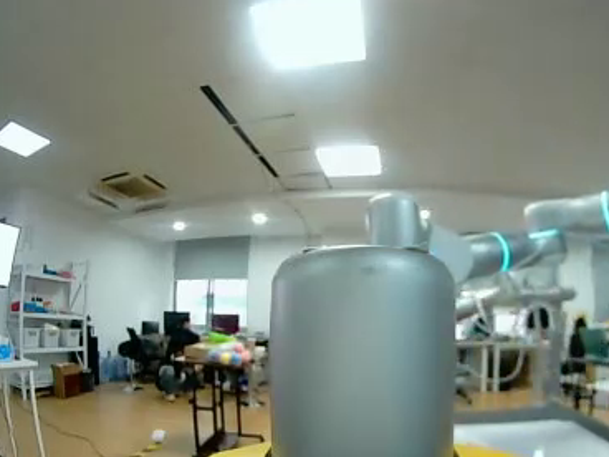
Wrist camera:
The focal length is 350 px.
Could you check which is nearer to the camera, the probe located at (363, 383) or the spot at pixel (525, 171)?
The probe located at (363, 383)
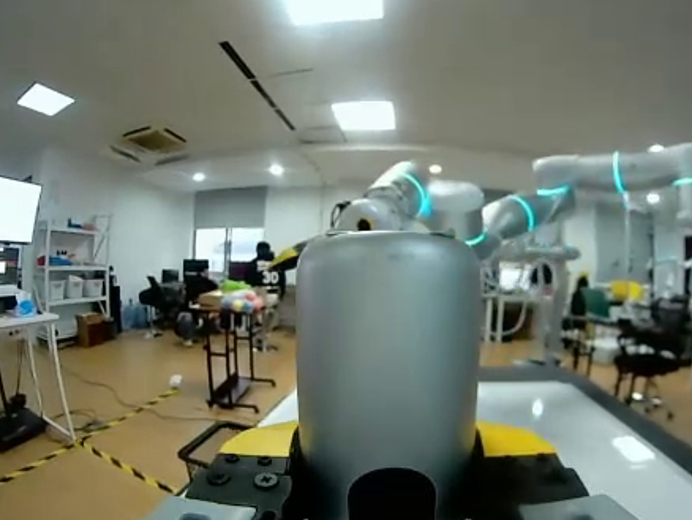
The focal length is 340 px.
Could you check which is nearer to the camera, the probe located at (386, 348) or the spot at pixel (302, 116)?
The probe located at (386, 348)
